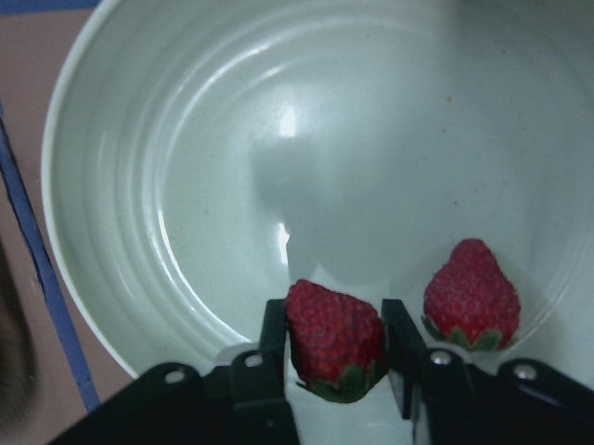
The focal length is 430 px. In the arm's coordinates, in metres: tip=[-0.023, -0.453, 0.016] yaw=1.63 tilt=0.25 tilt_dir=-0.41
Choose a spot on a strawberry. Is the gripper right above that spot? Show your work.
Strawberry: pixel (336, 336)
Going straight down, the gripper lands at: (335, 326)
Error right in the image ≈ 0.002 m
Error up in the image ≈ 0.016 m (measured parallel to the ground, though from here the point appears below the landing spot)
Image right, in the arm's axes = (cos(yaw), sin(yaw)) = (cos(1.63), sin(1.63)) = (-0.059, 0.998)
Image up, in the arm's axes = (-sin(yaw), cos(yaw)) = (-0.998, -0.059)
Move = error right * image right + error up * image up = 0.002 * (-0.059, 0.998) + 0.016 * (-0.998, -0.059) = (-0.016, 0.001) m
Goal = tip + move = (-0.023, -0.453) + (-0.016, 0.001) = (-0.039, -0.452) m
Distance to move = sqrt((-0.016)^2 + 0.001^2) = 0.016 m
Lined up (within 0.02 m)? 0.016 < 0.02, so yes
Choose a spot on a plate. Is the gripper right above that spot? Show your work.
Plate: pixel (343, 176)
Going straight down, the gripper lands at: (335, 326)
Error right in the image ≈ 0.002 m
Error up in the image ≈ 0.054 m
Image right, in the arm's axes = (cos(yaw), sin(yaw)) = (cos(1.63), sin(1.63)) = (-0.059, 0.998)
Image up, in the arm's axes = (-sin(yaw), cos(yaw)) = (-0.998, -0.059)
Move = error right * image right + error up * image up = 0.002 * (-0.059, 0.998) + 0.054 * (-0.998, -0.059) = (-0.054, -0.001) m
Goal = tip + move = (-0.023, -0.453) + (-0.054, -0.001) = (-0.077, -0.454) m
Distance to move = sqrt((-0.054)^2 + (-0.001)^2) = 0.054 m
Lined up (within 0.02 m)? 0.054 >= 0.02, so no
